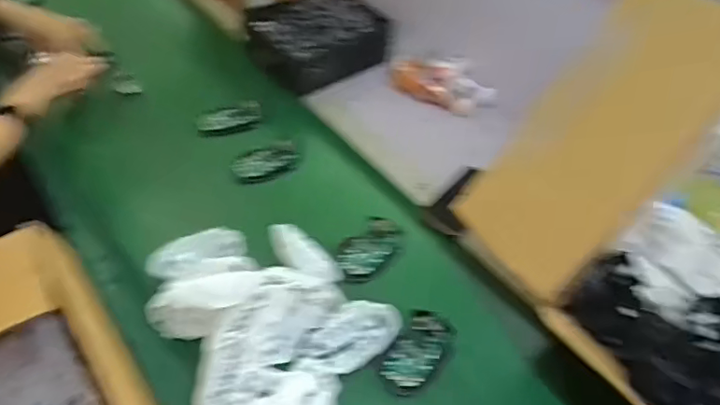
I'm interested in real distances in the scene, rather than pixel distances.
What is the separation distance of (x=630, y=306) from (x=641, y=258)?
0.05 metres

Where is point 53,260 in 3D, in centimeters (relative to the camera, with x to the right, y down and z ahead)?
(-37.1, 7.1, 68.5)

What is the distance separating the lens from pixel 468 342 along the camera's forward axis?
69.2cm

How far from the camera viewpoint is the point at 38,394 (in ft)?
2.40

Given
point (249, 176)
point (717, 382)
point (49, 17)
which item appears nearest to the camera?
point (717, 382)

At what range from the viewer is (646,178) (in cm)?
60.0

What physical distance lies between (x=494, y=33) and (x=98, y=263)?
72.7 centimetres

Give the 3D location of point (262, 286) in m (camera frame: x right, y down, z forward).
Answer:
(-0.118, 0.103, 0.675)

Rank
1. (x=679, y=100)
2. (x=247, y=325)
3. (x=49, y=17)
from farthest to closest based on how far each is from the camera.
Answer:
1. (x=49, y=17)
2. (x=247, y=325)
3. (x=679, y=100)

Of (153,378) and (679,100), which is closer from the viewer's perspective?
(679,100)

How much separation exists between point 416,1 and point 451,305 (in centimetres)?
60.1

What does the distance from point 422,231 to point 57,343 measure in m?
0.52

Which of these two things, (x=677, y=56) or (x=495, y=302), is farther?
(x=495, y=302)

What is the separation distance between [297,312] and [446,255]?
22.8 cm

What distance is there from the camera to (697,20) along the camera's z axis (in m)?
0.56

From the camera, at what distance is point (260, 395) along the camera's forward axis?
60.8 cm

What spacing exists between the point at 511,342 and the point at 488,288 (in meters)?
0.08

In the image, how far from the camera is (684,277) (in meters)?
0.58

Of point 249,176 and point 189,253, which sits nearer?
point 189,253

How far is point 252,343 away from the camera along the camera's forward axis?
0.66 meters

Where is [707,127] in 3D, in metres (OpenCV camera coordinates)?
(0.354, -0.077, 0.548)

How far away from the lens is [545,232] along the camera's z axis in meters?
0.66

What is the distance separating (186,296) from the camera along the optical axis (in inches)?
26.02
